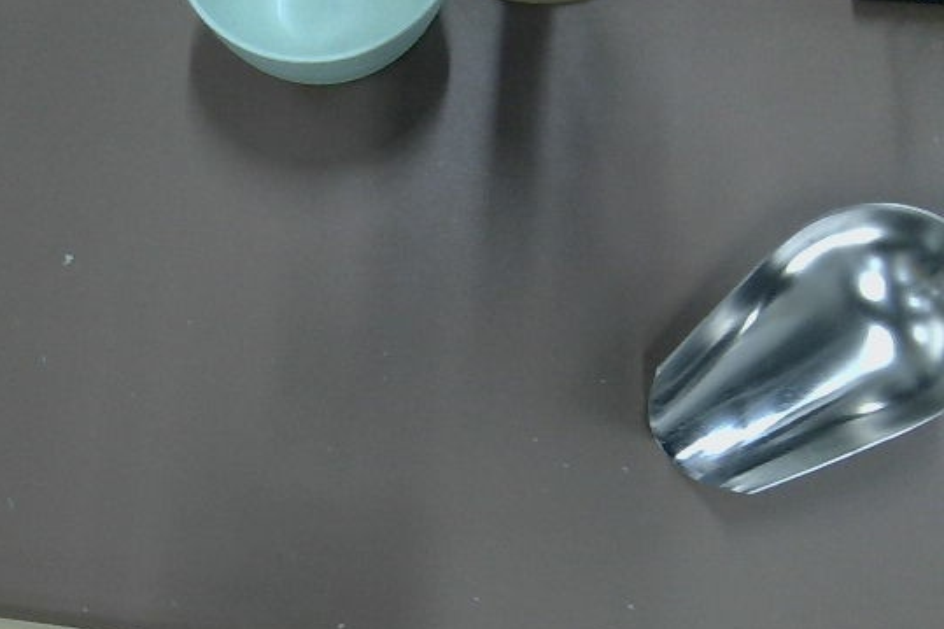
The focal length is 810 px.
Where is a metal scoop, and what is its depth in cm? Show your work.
Pixel: (817, 361)
Edges: (768, 257), (851, 452)
Apparent size = √((851 − 768)² + (452 − 257)²) = 212 px
Actual size ≈ 9.3 cm
Distance = focal length × actual size ÷ apparent size = 810 × 9.3 ÷ 212 = 35.5 cm
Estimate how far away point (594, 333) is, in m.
0.39
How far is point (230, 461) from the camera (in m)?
0.40
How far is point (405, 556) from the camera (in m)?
0.38
